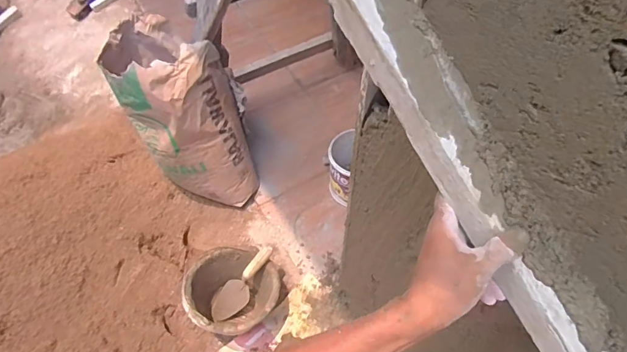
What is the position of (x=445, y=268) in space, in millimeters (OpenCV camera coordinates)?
(113, 79, 366)

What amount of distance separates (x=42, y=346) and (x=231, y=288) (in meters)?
0.458

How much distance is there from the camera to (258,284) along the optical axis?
124.9cm

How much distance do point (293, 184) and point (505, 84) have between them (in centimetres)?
103.5

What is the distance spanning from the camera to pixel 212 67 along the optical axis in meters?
1.127

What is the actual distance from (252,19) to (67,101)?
80.3 centimetres

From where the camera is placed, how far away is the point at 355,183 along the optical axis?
78.9 cm

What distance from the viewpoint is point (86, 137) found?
1.557 metres

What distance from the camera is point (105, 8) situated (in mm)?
1905

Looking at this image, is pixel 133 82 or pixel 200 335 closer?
pixel 133 82

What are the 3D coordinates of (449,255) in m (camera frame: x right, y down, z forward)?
(0.118, 0.069, 0.369)

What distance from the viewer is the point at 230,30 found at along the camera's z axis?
1806 millimetres

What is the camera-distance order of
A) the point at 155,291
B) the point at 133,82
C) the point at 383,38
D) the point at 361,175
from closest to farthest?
the point at 383,38 → the point at 361,175 → the point at 133,82 → the point at 155,291

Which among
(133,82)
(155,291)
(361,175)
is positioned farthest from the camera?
(155,291)

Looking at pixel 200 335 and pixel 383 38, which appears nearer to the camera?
pixel 383 38

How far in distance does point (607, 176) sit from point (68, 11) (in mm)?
2101

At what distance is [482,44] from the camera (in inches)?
16.27

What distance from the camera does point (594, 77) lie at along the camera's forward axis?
34.4cm

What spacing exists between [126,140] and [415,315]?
1395 millimetres

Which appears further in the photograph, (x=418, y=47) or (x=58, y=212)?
(x=58, y=212)

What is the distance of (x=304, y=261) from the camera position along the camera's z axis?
50.48 inches

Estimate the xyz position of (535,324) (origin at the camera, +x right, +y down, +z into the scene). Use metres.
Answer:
(0.203, 0.136, 0.388)

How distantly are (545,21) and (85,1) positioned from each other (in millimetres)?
1987
